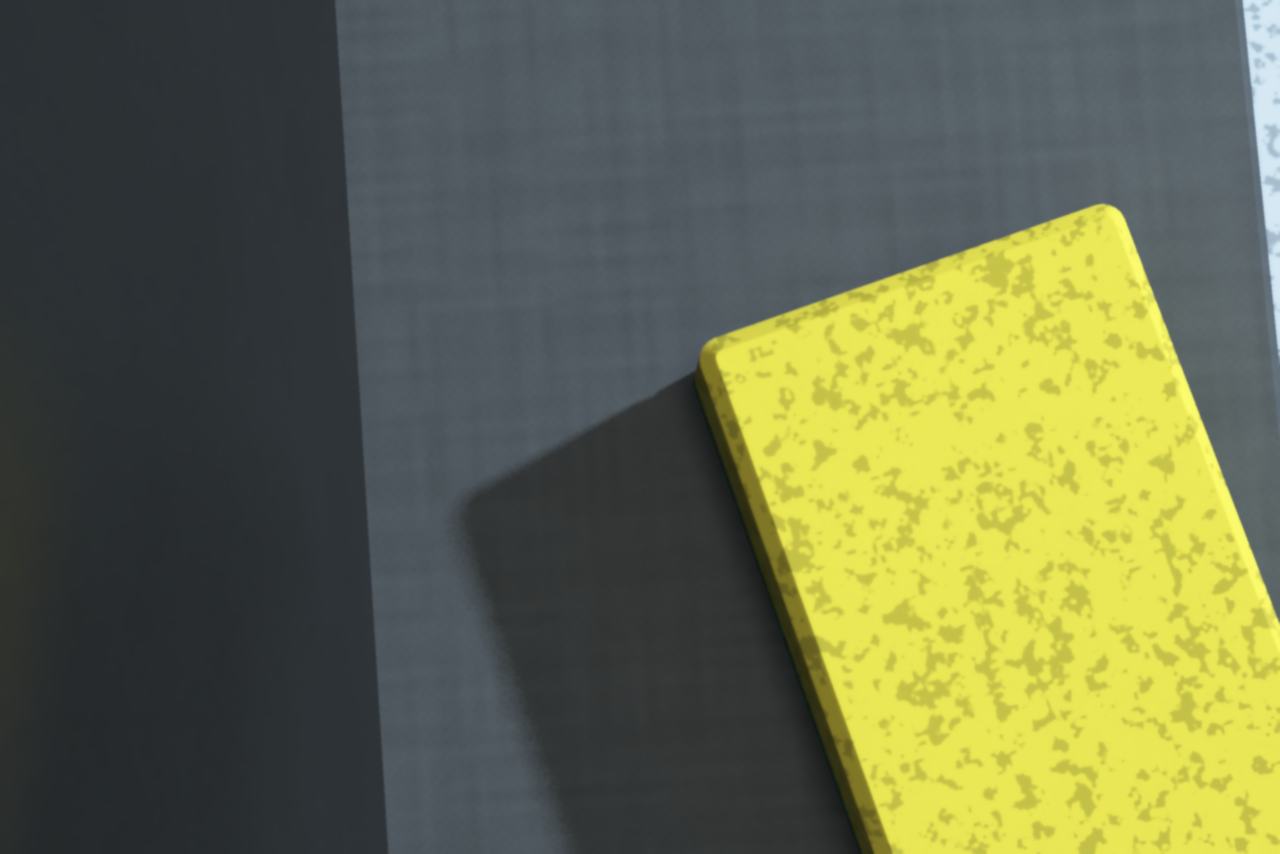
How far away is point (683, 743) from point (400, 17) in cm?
11.5

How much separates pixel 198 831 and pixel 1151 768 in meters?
0.120

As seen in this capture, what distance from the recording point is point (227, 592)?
149mm

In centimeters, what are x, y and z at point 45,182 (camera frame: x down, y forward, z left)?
(-1.7, 11.0, 4.1)

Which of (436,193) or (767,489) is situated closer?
(767,489)

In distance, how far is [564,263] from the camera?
0.234 meters

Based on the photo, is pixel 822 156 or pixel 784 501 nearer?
pixel 784 501

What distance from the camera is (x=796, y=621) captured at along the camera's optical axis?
201 mm

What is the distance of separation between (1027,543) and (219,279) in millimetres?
105

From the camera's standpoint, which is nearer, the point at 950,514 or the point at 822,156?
the point at 950,514

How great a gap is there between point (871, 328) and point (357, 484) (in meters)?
0.076

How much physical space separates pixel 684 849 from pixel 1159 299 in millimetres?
106

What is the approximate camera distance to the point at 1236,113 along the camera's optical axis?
0.235 metres

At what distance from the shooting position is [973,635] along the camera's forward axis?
19.9 cm

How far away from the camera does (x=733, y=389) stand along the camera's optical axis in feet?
0.662

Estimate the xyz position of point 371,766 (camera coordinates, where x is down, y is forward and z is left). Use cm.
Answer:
(4.7, 21.8, 3.7)

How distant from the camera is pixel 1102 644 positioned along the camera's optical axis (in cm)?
19.9

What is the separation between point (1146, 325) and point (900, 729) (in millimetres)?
60

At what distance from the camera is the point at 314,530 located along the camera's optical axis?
192 mm

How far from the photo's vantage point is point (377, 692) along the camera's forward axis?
0.227 m

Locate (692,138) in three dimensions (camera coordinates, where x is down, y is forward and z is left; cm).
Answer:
(-4.3, 23.5, -0.8)
